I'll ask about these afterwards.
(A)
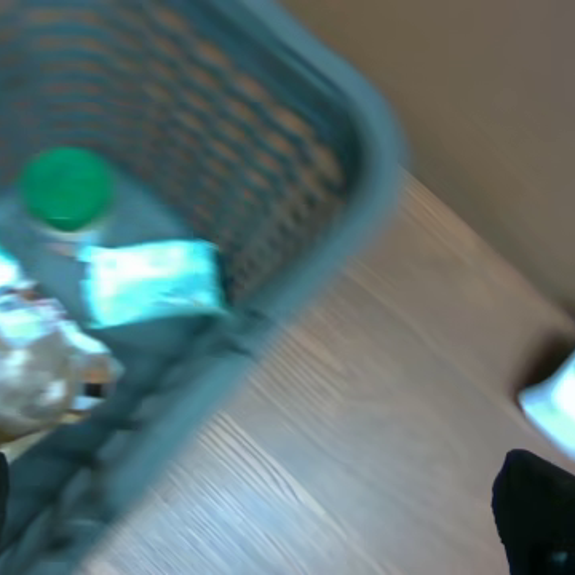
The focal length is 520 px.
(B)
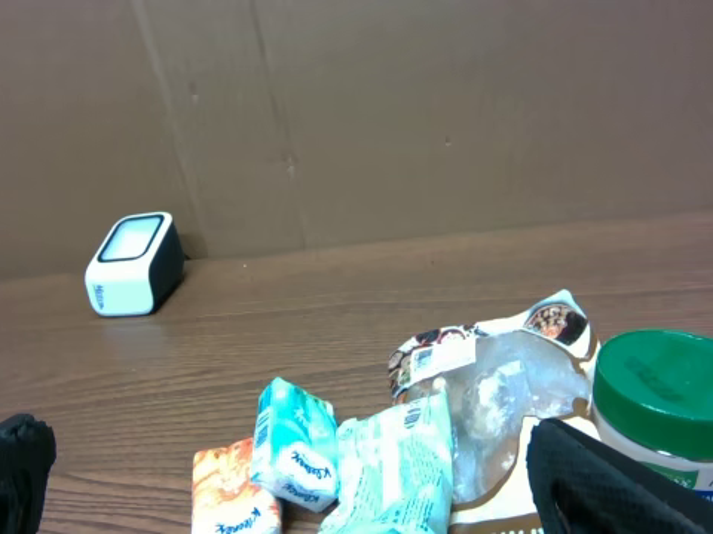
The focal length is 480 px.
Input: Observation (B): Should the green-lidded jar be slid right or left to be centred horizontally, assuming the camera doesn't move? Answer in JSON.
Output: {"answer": "left"}
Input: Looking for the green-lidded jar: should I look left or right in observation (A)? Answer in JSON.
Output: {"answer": "left"}
